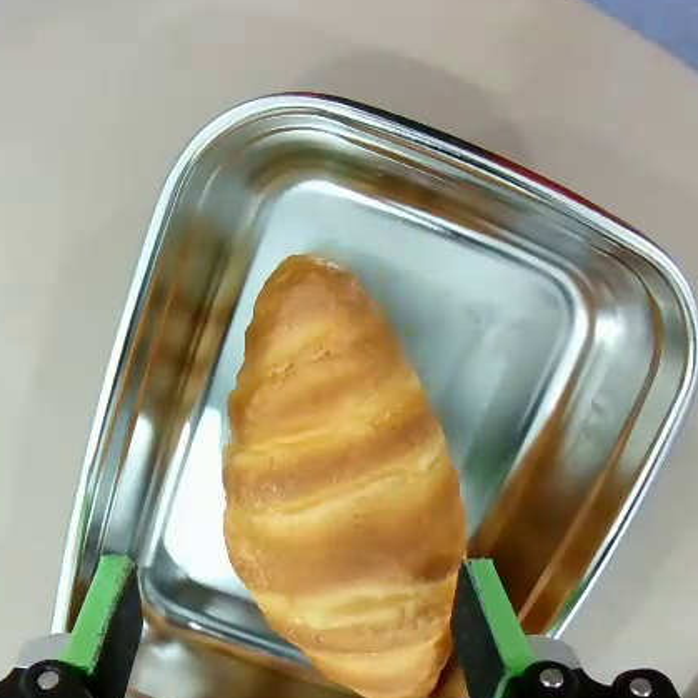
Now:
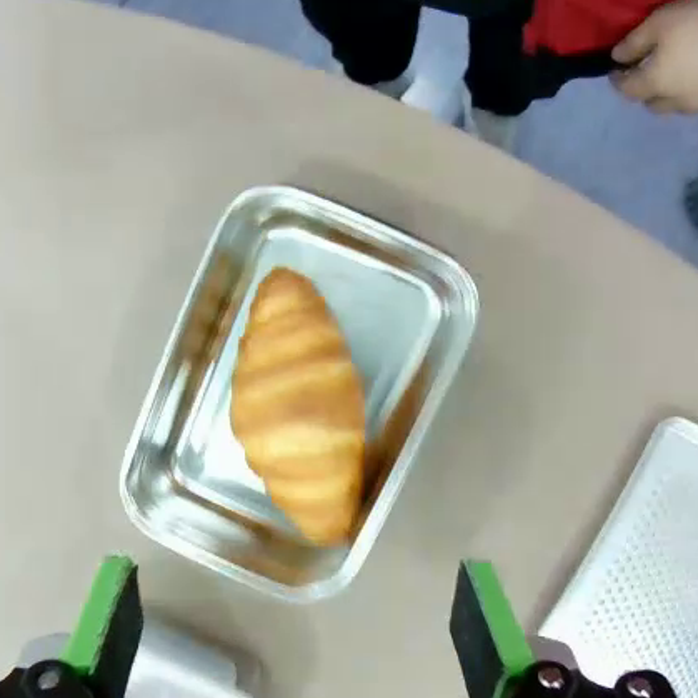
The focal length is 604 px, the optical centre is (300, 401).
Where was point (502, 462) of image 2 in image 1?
[657, 553]
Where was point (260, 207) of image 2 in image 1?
[255, 138]
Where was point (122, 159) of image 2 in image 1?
[2, 79]
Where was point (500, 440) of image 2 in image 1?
[660, 523]
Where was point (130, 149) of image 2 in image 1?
[15, 60]
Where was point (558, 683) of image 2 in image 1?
on the gripper
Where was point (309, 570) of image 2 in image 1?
out of view
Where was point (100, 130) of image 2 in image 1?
out of view
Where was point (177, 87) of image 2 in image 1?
out of view
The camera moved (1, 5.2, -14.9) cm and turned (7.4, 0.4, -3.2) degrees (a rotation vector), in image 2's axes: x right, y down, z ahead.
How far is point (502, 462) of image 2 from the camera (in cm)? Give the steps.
Match in image 1: (657, 553)
Lens distortion: too large to triangulate
Depth ≈ 32.9 cm
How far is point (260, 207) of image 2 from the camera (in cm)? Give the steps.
Match in image 1: (255, 138)
Lens distortion: too large to triangulate
Depth ≈ 27.5 cm
